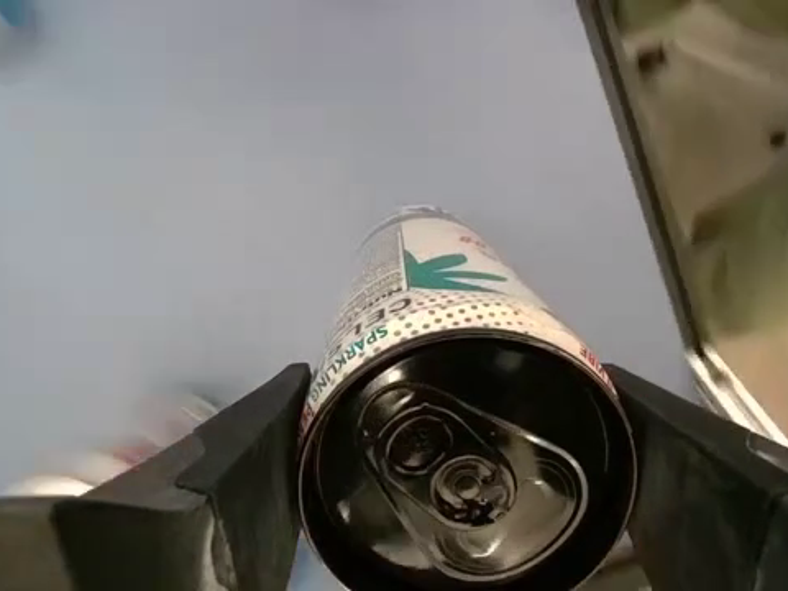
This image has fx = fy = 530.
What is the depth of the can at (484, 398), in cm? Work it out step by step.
Actual size ~ 4.8 cm
Opposite edges: (308, 397), (617, 400)
Size in the image = sqrt((617 - 308)**2 + (400 - 397)**2) = 309 px
Depth = focal length * actual size / size in the image = 530 * 4.8 / 309 = 8.2 cm
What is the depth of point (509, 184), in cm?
33.1
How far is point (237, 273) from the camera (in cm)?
31.6
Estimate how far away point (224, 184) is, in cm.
31.6
